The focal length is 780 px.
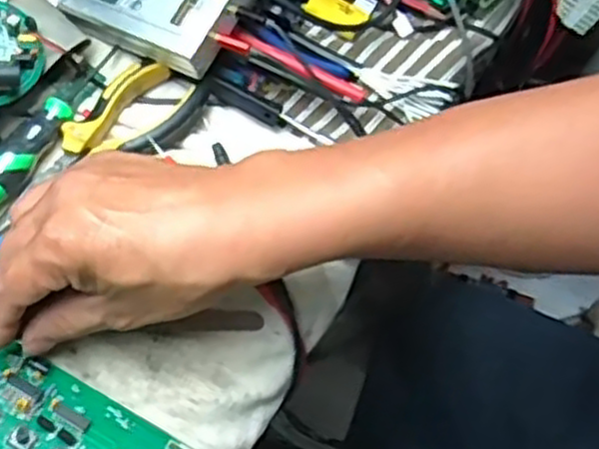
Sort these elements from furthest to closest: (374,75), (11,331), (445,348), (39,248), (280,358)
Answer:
(445,348), (374,75), (280,358), (11,331), (39,248)

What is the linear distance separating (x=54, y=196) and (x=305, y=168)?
0.11m

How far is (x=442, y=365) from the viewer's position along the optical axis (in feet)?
2.12

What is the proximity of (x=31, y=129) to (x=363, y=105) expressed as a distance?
0.20 m

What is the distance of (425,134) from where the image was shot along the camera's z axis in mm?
347

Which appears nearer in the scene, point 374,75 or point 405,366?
point 374,75

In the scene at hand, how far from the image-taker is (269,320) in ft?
1.41

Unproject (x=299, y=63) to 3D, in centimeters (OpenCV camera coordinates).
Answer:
(-0.1, -9.8, 48.2)

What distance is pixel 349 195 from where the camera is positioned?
0.34 metres

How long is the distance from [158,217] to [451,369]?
37.7 cm

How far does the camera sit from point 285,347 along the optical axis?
16.90 inches

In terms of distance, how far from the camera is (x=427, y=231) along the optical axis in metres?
0.35

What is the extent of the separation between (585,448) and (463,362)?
0.324 feet

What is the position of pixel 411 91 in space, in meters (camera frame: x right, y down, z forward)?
(0.068, -0.084, 0.509)

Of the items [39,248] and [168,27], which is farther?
[168,27]

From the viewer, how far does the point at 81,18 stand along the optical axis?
45.6 cm

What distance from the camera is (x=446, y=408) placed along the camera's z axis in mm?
630

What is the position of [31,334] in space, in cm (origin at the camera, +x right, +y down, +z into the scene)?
(-13.0, 5.4, 36.5)

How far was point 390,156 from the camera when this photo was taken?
0.35 metres

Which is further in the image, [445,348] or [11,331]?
[445,348]

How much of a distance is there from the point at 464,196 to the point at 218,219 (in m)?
0.10

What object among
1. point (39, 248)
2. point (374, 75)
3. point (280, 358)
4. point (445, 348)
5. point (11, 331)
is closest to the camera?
point (39, 248)

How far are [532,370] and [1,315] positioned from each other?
43.3cm
